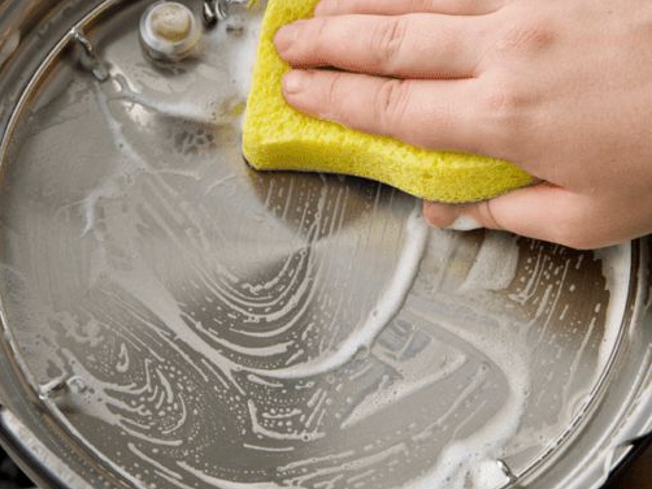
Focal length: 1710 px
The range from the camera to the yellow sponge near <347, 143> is 64.1 centimeters.
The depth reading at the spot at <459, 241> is 65.9 centimeters.
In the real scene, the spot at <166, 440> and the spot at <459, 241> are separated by 13.6 centimeters, point to point.
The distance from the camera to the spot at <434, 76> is 63.1 centimeters.
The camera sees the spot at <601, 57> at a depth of 61.9 centimeters.
